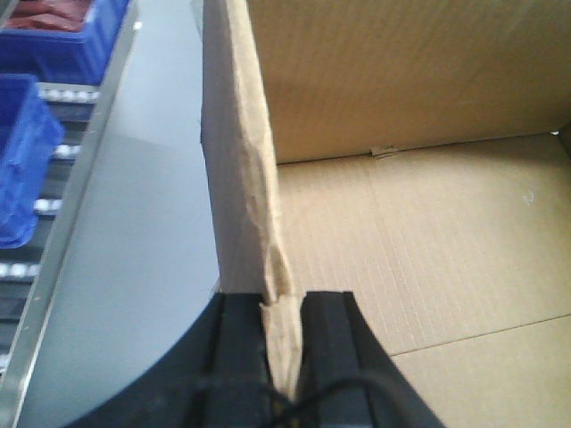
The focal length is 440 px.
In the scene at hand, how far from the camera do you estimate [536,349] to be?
1.020 feet

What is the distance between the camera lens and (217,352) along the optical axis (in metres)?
0.085

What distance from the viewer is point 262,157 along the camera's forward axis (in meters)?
0.105

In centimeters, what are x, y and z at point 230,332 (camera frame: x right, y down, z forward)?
(-0.9, 2.7, 9.0)

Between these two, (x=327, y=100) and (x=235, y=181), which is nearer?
(x=235, y=181)

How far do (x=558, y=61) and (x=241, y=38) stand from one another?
0.273 metres

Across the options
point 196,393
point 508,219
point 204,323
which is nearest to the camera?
point 196,393

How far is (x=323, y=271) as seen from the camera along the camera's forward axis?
0.312 meters

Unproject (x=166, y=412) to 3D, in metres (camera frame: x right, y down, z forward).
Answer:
(-0.016, 0.033, 0.068)

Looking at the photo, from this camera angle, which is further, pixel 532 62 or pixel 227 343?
pixel 532 62

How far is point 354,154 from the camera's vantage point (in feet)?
1.155

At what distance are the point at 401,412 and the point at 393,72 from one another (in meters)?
0.236

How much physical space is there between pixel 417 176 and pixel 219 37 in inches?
9.90

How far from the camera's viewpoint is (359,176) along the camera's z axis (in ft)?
1.137

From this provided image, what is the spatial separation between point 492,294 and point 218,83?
26.9 centimetres

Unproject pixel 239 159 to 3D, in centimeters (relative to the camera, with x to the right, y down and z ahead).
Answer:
(-0.9, -0.9, 11.0)

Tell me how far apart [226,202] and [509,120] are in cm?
29.2

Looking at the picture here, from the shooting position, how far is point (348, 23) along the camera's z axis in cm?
23.2

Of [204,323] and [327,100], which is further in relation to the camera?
[327,100]

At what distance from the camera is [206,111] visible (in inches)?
7.27

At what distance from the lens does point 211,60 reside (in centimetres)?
15.5

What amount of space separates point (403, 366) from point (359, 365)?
9.78 inches

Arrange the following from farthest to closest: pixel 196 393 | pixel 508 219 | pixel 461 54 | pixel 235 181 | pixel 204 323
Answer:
pixel 508 219, pixel 461 54, pixel 235 181, pixel 204 323, pixel 196 393
